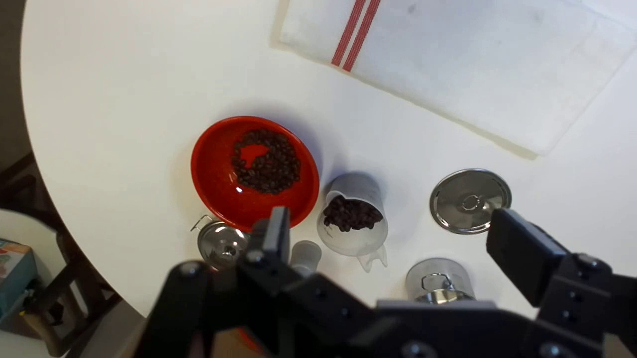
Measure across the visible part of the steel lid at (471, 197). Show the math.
True span ≈ 9.6 cm
Opposite edges: (442, 227), (494, 174)
Span in the image = √((494 − 442)² + (227 − 174)²) = 74 px
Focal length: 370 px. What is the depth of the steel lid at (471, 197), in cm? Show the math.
Distance = focal length × true span ÷ span in the image = 370 × 9.6 ÷ 74 = 48.0 cm
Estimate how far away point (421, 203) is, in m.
0.489
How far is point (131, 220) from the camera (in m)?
0.586
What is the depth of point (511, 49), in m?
0.385
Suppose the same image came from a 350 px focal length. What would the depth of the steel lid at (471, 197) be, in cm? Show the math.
Distance = focal length × true span ÷ span in the image = 350 × 9.6 ÷ 74 = 45.4 cm
